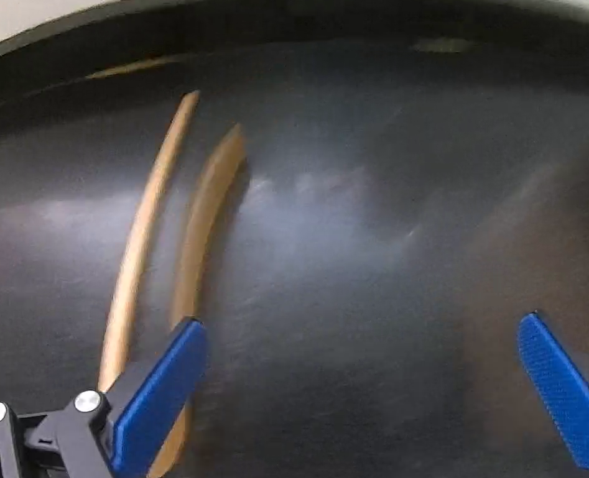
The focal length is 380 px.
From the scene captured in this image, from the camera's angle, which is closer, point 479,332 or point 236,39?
point 479,332

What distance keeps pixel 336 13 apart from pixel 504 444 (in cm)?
22.5

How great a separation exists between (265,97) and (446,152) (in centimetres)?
9.4

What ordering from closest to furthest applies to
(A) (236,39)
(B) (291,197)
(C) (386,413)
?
(C) (386,413) → (B) (291,197) → (A) (236,39)

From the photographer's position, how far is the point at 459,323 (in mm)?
138

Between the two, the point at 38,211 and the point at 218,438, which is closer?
the point at 218,438

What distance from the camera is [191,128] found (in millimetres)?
183

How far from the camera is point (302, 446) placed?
0.125m

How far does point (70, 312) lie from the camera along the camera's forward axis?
151 mm

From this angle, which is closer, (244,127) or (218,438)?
(218,438)

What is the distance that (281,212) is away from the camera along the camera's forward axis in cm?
16.2

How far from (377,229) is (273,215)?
0.143 feet

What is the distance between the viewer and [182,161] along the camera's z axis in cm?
17.6

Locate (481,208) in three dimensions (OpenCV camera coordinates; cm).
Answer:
(8.3, -1.3, 15.6)

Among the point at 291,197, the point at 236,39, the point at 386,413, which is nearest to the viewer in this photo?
the point at 386,413

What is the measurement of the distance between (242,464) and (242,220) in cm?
9.8

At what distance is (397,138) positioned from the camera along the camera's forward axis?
17.3 cm

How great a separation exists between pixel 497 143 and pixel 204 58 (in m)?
0.168

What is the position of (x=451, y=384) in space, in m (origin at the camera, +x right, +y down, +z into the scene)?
(0.057, 0.056, 0.129)

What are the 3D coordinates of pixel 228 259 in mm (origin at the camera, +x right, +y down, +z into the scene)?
(-27, 8, 156)

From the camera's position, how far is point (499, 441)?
11.8 cm

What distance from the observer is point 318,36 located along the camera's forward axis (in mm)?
198

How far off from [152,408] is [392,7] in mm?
217
